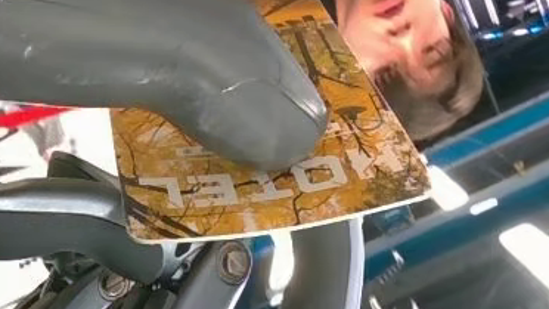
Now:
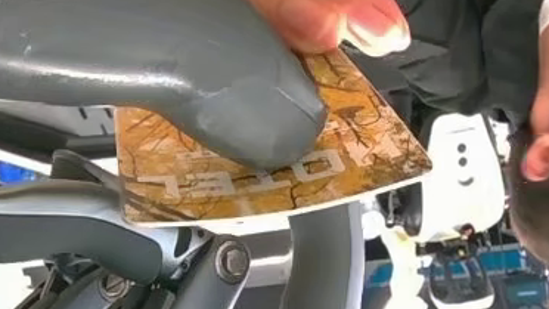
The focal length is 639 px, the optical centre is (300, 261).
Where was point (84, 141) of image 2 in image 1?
out of view
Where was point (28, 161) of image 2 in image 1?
out of view
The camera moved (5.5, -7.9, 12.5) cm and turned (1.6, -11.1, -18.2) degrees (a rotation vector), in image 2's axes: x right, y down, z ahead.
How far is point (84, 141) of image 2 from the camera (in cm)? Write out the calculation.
Same point in image 1: out of view, so can't triangulate
Depth by eye ≈ 124.9 cm
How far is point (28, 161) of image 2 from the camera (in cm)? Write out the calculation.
Same point in image 1: out of view, so can't triangulate
Depth by eye ≈ 113.3 cm
